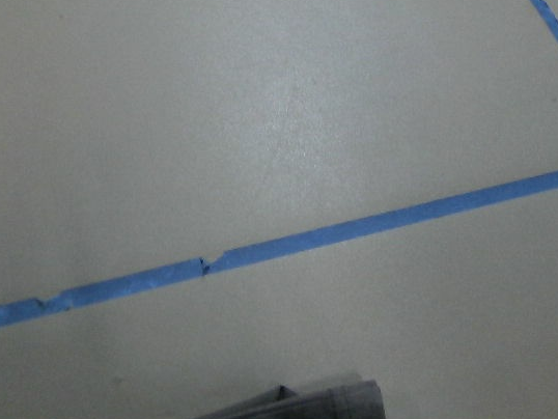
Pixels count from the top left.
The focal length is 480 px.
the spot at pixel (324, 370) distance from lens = 0.224 m
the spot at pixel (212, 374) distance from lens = 0.221 m
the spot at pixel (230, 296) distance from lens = 0.237 m
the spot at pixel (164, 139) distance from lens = 0.274 m
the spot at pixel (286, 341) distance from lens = 0.229 m
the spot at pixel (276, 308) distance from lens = 0.235 m
